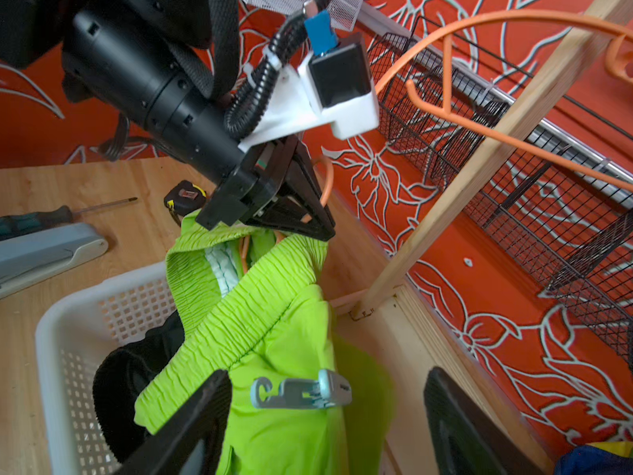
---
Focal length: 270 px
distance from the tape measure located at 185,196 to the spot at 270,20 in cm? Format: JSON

{"result_cm": 43.3}

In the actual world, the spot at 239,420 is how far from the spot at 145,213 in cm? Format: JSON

{"result_cm": 49.2}

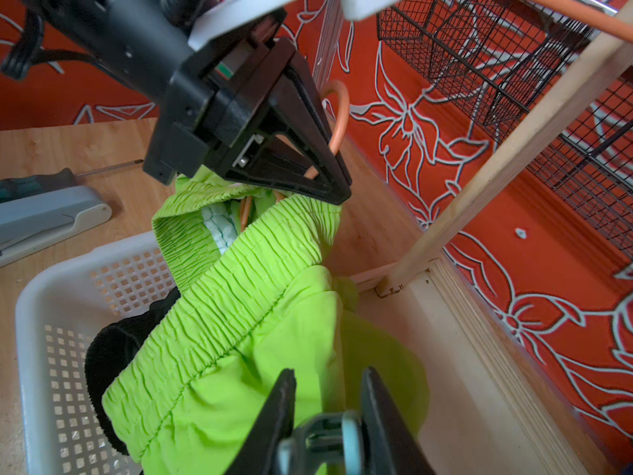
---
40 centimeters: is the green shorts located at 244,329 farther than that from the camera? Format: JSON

{"result": false}

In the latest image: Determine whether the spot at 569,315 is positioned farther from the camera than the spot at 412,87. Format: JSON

{"result": false}

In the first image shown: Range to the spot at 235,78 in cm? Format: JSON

{"result_cm": 15.6}

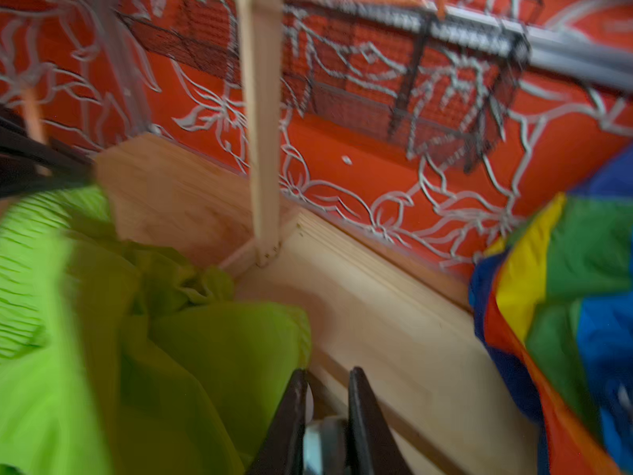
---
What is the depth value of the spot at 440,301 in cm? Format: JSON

{"result_cm": 48.1}

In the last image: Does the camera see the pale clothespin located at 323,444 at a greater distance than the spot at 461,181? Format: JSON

{"result": false}

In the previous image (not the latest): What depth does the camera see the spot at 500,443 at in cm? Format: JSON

{"result_cm": 38.1}

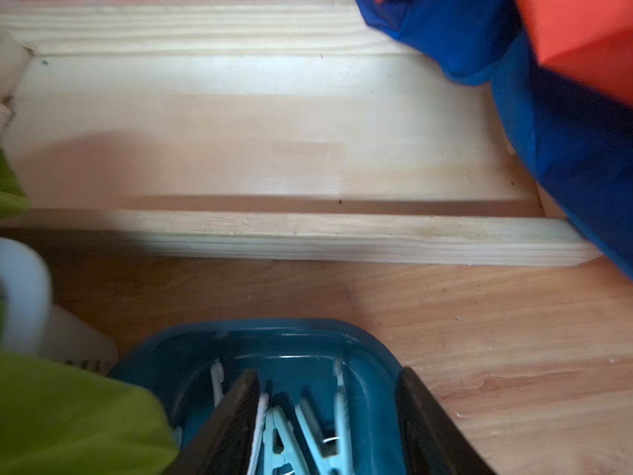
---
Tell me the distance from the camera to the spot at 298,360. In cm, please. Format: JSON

{"result_cm": 18.7}

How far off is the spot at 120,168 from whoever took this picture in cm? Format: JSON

{"result_cm": 25.7}

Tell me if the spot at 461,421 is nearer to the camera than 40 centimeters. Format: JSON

{"result": true}

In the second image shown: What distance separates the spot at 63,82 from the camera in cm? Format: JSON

{"result_cm": 51.0}

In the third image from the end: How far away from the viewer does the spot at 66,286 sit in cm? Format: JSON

{"result_cm": 28.7}

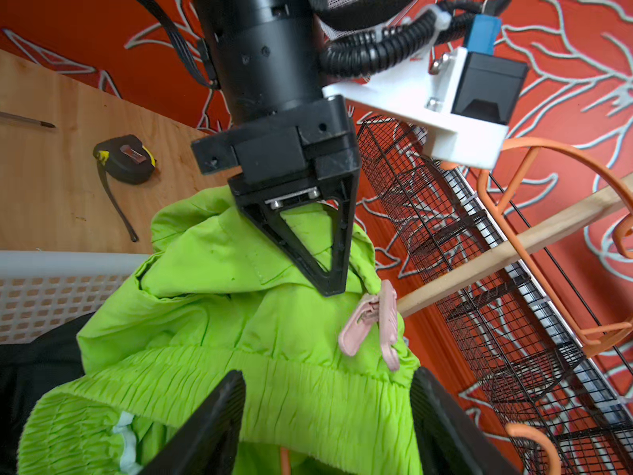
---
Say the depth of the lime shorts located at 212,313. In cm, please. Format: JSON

{"result_cm": 21.0}

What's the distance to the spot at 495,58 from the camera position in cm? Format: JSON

{"result_cm": 11.2}

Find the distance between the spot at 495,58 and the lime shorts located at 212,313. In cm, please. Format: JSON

{"result_cm": 22.7}

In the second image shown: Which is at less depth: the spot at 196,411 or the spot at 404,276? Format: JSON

{"result": "spot at 196,411"}

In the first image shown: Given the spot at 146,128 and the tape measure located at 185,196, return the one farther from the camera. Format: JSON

{"result": "tape measure located at 185,196"}

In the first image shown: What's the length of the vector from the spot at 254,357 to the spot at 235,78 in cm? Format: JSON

{"result_cm": 18.6}

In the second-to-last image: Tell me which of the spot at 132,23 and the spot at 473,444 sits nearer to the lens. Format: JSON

{"result": "spot at 473,444"}

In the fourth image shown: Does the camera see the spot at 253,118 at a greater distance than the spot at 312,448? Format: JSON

{"result": true}

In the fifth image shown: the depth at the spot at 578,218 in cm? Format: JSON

{"result_cm": 24.6}

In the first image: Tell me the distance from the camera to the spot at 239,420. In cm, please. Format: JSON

{"result_cm": 18.2}

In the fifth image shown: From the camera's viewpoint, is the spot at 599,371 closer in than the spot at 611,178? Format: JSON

{"result": false}

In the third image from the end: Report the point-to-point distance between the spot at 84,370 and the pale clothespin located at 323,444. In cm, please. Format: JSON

{"result_cm": 13.7}

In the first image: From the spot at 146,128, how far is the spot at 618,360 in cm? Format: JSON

{"result_cm": 68.5}

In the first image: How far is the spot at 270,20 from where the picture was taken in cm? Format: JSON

{"result_cm": 62.0}

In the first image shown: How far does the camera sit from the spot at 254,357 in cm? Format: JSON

{"result_cm": 21.7}

